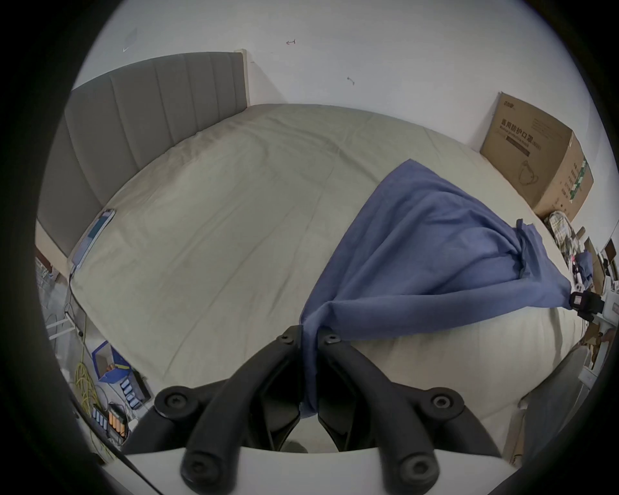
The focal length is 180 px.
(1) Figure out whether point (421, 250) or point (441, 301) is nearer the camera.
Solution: Point (441, 301).
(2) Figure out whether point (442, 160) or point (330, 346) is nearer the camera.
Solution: Point (330, 346).
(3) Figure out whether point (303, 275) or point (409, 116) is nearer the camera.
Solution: Point (303, 275).
